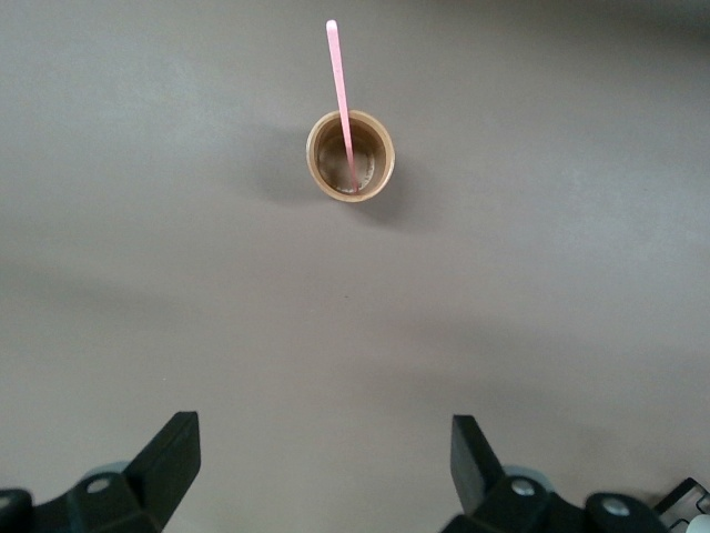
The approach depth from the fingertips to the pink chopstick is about 16.0 cm.
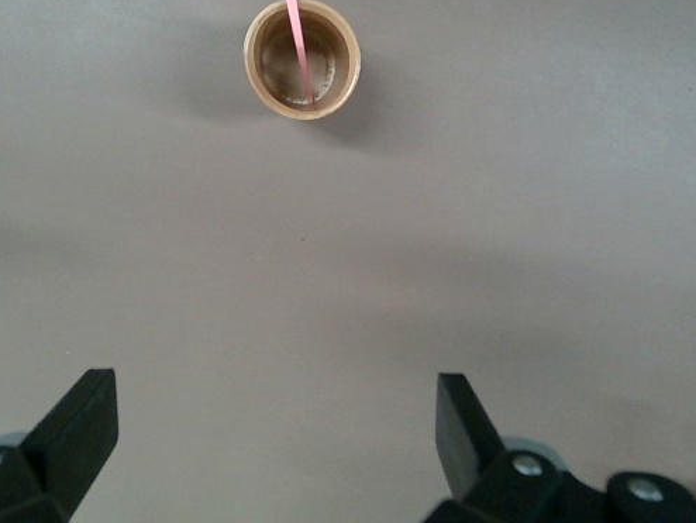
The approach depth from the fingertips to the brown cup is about 33.9 cm.
